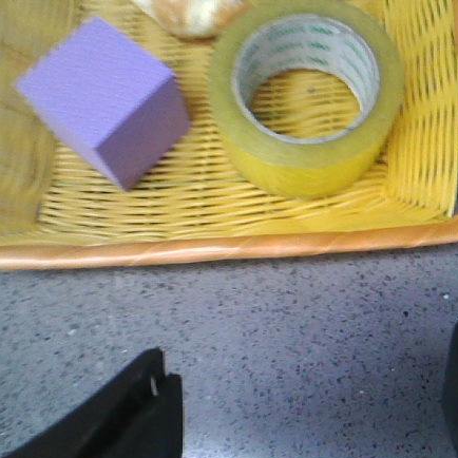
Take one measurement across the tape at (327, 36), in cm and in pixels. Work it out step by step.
Physical span ≈ 10.6 cm
Edges: (210, 98), (401, 98)
Span in pixels = 401 - 210 = 191 px
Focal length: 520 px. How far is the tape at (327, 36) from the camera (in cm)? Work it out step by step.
Distance from the camera = focal length * physical span / span in pixels = 520 * 10.6 / 191 = 28.9 cm
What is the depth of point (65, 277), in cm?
31.7
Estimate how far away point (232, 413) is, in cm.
29.1
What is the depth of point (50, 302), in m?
0.312
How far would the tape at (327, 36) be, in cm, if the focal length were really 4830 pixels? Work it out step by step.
Distance from the camera = focal length * physical span / span in pixels = 4830 * 10.6 / 191 = 268.1 cm
